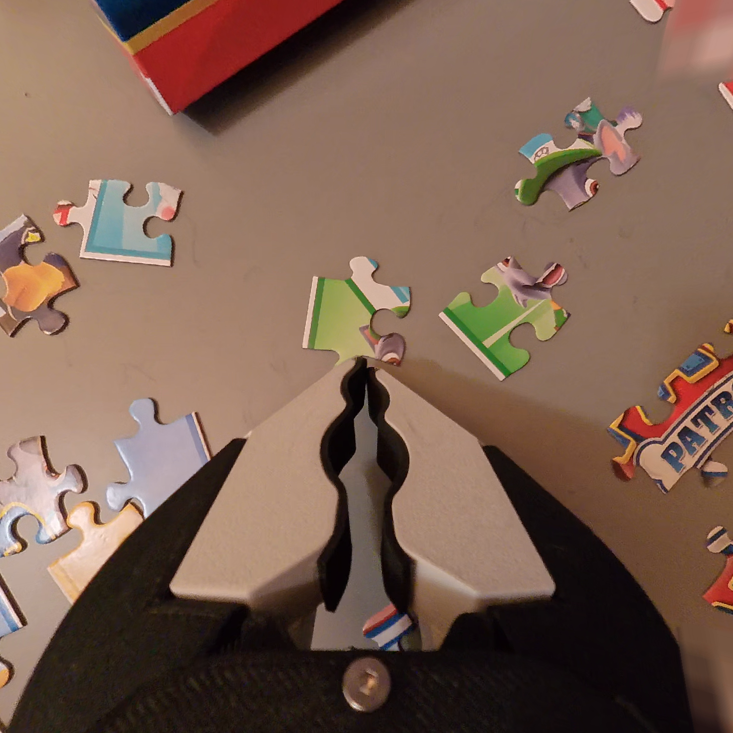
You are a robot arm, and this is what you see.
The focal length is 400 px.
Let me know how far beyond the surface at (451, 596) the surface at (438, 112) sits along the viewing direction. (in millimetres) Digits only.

120

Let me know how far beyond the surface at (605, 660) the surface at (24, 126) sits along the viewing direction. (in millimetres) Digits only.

133

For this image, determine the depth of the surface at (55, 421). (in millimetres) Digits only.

160

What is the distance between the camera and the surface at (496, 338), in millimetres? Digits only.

162

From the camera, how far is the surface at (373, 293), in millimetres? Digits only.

167

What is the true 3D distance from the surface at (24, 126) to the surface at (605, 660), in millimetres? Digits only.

262

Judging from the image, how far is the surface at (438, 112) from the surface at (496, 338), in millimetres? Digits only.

100

